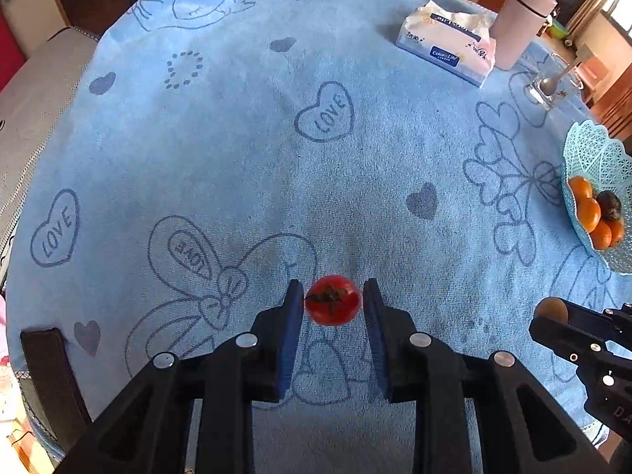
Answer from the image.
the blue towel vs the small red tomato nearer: the small red tomato
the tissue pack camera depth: 268 mm
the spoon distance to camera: 291 mm
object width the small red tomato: 23 mm
